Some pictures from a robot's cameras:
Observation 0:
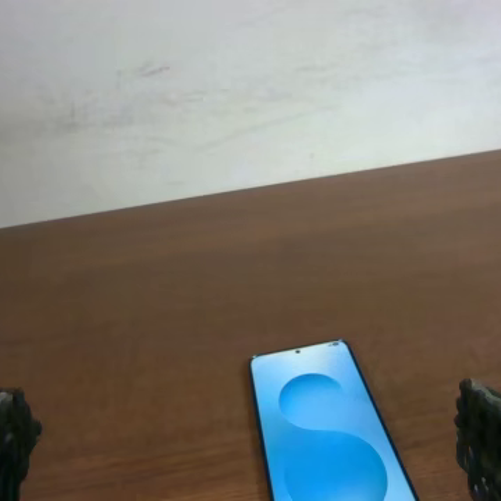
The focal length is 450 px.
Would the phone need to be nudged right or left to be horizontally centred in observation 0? left
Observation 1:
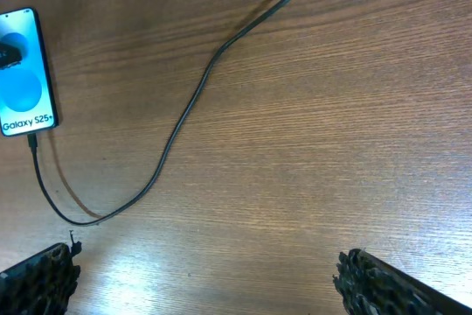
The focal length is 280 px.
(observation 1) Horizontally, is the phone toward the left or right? left
